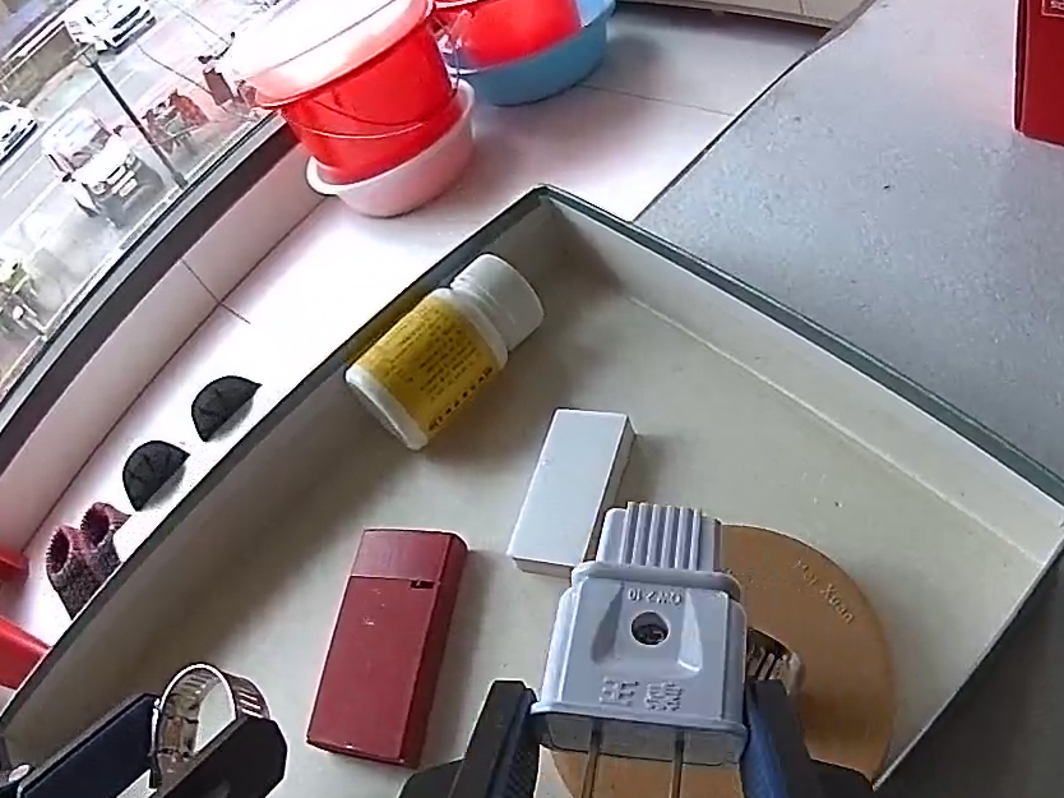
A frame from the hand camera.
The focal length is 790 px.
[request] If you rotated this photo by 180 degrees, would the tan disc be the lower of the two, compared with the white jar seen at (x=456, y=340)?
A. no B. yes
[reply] A. no
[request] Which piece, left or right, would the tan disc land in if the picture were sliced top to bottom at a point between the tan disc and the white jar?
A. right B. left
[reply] A. right
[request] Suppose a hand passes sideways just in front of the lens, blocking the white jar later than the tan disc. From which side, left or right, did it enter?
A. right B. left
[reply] A. right
